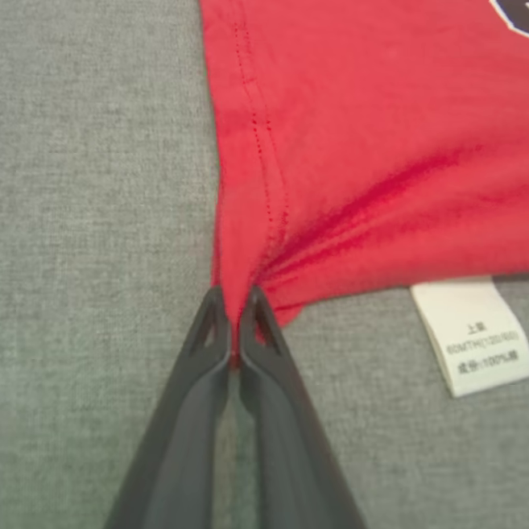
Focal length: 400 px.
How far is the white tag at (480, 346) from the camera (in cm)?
10.2
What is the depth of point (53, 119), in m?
0.12
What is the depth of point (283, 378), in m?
0.07
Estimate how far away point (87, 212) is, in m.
0.10
